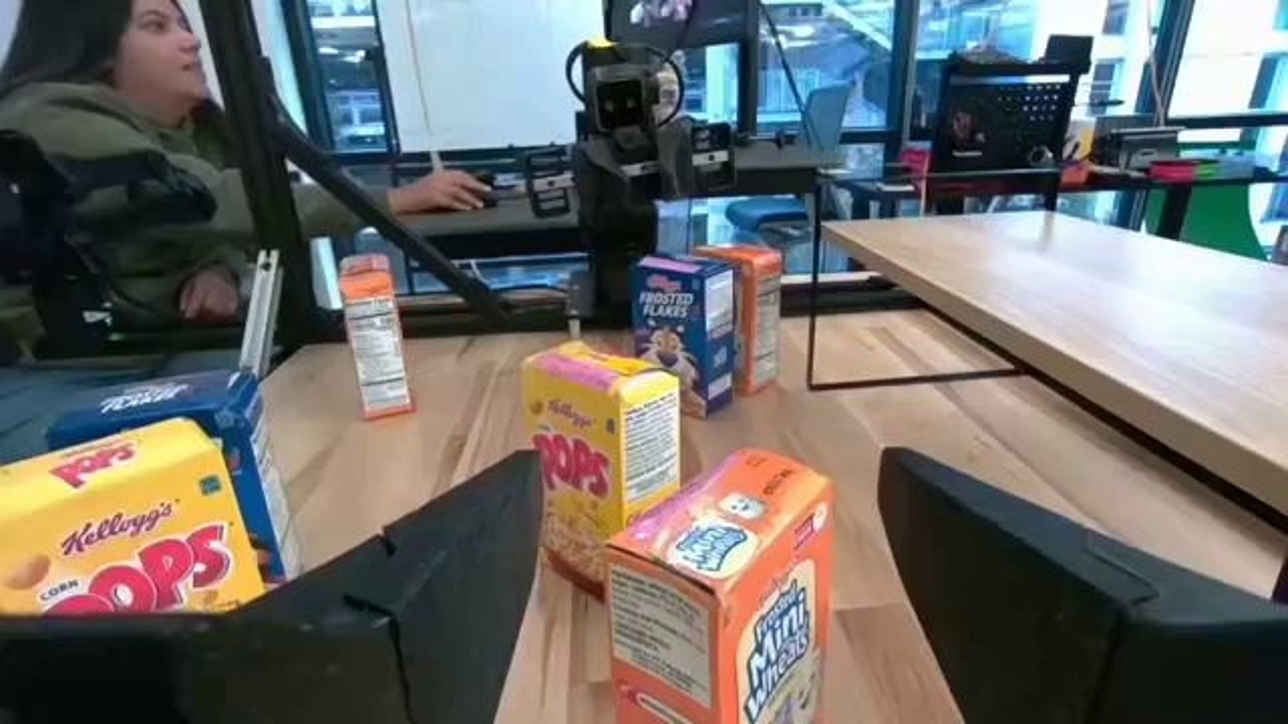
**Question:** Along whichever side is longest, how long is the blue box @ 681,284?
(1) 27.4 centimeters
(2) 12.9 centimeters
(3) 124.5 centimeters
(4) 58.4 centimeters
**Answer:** 2

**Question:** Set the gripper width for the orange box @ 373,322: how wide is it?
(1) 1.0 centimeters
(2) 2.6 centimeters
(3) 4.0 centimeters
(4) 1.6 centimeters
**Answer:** 3

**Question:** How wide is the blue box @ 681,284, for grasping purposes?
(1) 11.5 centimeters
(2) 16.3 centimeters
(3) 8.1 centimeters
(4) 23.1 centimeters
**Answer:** 3

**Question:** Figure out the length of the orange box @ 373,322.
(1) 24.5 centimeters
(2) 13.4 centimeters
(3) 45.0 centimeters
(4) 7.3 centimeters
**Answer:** 2

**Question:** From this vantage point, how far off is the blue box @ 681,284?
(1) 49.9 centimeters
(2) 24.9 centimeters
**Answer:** 1

